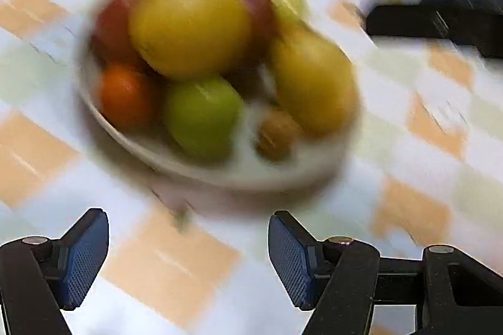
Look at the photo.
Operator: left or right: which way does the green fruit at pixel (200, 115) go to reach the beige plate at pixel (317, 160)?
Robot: Right
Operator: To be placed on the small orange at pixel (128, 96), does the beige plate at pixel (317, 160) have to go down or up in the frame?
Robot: Up
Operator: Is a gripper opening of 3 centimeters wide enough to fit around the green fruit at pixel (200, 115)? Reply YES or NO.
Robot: NO
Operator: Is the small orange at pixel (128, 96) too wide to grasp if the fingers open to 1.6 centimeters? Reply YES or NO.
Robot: YES
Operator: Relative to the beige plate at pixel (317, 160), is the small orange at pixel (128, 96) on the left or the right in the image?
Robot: Left
